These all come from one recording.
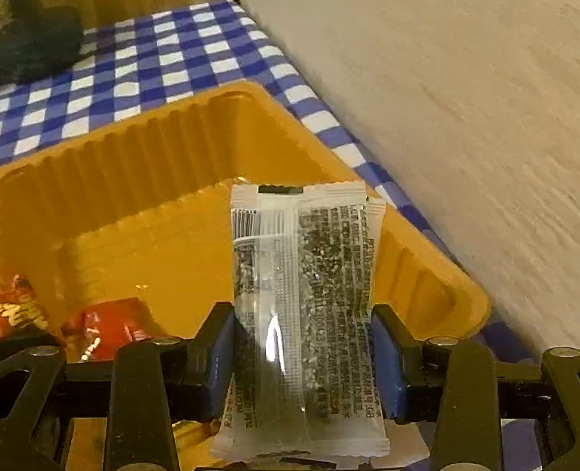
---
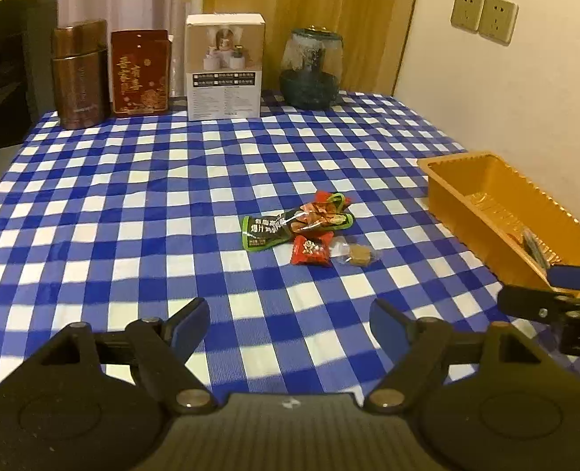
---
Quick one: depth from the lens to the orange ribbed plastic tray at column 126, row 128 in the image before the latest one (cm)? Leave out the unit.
37.4
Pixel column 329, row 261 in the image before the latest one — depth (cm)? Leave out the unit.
14.3
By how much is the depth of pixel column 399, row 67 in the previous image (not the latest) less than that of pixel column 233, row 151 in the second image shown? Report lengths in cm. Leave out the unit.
14.7
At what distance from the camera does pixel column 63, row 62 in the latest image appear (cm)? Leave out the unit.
40.5
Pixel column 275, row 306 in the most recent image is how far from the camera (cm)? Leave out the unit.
28.9
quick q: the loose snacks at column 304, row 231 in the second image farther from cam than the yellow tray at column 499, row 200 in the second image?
nope
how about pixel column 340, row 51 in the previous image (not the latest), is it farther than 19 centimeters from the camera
yep
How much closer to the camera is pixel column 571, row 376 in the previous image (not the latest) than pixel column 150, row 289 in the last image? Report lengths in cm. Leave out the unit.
19.9
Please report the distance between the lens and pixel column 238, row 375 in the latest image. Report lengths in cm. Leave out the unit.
23.4
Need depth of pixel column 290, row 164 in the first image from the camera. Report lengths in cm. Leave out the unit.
34.7
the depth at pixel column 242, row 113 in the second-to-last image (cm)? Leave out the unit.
39.5
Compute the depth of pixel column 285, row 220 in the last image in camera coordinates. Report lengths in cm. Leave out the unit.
33.3
